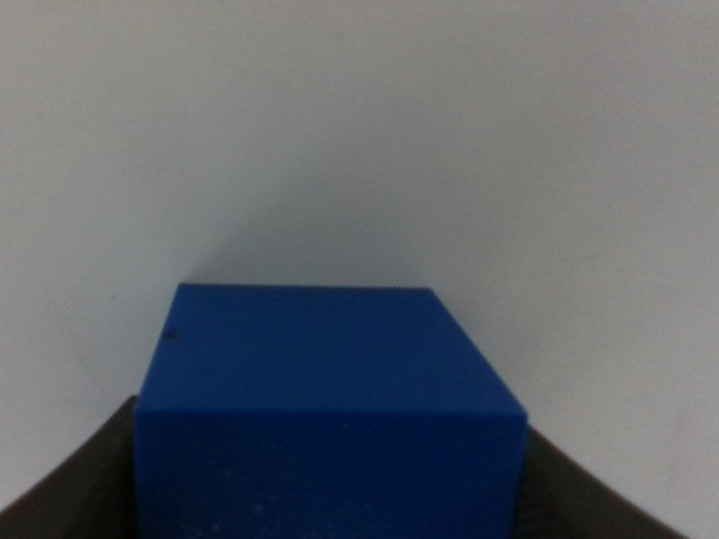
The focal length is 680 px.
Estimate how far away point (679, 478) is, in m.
0.159
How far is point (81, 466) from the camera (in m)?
0.091
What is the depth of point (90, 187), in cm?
13.8
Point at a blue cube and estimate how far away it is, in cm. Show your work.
Position in the image: (328, 397)
Opposite edges: (135, 410), (523, 410)
Size in pixels = 523 − 135 = 388 px
Physical size ≈ 5.3 cm
Distance = focal length × physical size ÷ size in pixels = 680 × 5.3 ÷ 388 = 9.3 cm
